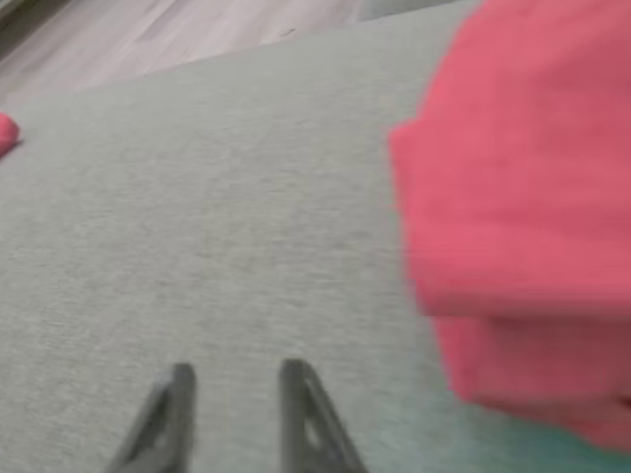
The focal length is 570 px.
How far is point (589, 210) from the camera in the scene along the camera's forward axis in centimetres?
10.5

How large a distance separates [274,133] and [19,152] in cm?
20.1

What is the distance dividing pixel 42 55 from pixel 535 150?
7.534ft

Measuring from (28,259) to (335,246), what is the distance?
0.487 ft

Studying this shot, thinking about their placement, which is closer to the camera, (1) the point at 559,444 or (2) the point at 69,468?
(1) the point at 559,444

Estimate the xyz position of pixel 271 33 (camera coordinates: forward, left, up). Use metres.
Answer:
(1.493, 0.114, 0.490)

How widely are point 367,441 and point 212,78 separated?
0.871 ft

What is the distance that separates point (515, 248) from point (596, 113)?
39mm

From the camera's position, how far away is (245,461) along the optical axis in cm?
13.9

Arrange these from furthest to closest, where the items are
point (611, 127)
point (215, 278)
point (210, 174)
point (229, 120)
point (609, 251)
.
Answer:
point (229, 120) → point (210, 174) → point (215, 278) → point (611, 127) → point (609, 251)

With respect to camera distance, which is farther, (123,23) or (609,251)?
(123,23)

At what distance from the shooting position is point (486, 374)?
0.110m

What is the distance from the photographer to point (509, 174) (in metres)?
0.118

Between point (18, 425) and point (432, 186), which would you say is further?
point (18, 425)

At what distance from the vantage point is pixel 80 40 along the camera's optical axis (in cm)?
204.8

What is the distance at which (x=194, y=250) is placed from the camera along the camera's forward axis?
0.692ft

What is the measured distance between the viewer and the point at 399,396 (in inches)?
5.55

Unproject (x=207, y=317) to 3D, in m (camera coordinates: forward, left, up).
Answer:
(0.182, 0.035, -0.026)

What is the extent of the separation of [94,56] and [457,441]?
196.9cm

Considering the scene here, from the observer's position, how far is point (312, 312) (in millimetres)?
170

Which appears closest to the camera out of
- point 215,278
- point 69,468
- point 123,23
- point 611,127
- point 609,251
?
point 609,251

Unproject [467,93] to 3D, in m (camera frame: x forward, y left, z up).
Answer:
(0.145, -0.034, 0.032)

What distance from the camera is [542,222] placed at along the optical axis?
106 millimetres
